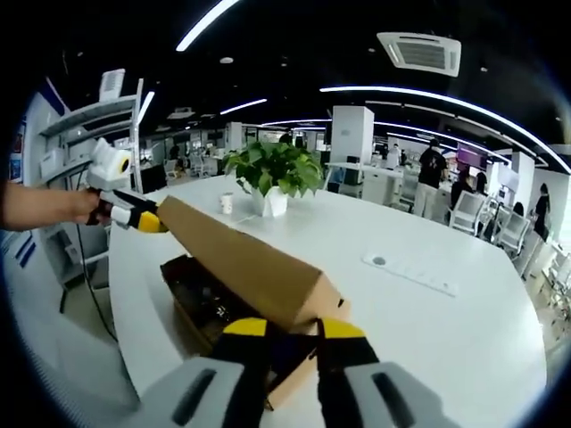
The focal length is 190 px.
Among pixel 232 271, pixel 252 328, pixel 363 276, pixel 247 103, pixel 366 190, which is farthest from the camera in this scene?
pixel 247 103

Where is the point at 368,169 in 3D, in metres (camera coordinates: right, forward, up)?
(1.292, 2.920, 1.003)

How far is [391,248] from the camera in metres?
0.540

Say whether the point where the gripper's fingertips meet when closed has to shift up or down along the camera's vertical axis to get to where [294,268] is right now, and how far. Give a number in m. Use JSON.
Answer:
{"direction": "up", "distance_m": 0.032}

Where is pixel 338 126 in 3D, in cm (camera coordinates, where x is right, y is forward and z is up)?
(137.3, 497.5, 310.3)

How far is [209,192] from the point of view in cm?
112.1

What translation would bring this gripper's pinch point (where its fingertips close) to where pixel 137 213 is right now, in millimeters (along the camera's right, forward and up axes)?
(-226, 66, 76)

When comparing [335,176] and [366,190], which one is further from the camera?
[335,176]

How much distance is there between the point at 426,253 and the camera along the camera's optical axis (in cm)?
50.8

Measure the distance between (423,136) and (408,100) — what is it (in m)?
1.982

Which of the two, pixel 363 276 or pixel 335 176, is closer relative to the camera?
pixel 363 276

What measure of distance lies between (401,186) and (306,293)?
3.211 meters

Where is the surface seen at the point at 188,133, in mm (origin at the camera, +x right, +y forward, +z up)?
(-3758, 5370, 3433)

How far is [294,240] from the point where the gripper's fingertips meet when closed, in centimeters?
44.8

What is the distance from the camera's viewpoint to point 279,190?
698 millimetres

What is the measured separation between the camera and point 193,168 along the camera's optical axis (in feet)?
16.592

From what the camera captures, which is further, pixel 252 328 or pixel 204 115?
pixel 204 115

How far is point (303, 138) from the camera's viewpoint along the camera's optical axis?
19.547ft

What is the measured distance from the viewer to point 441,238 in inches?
24.04

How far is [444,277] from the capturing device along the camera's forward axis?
388 millimetres

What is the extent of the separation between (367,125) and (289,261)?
6.018 meters

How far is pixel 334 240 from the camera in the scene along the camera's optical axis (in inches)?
23.01

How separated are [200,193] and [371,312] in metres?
1.130

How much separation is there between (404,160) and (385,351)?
7009 mm

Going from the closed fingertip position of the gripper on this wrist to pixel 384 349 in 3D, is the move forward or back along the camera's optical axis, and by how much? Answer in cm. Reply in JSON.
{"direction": "forward", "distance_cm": 10.6}

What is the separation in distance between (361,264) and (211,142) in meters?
7.170

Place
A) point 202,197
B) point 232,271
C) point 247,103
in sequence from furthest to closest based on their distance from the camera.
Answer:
point 247,103
point 202,197
point 232,271
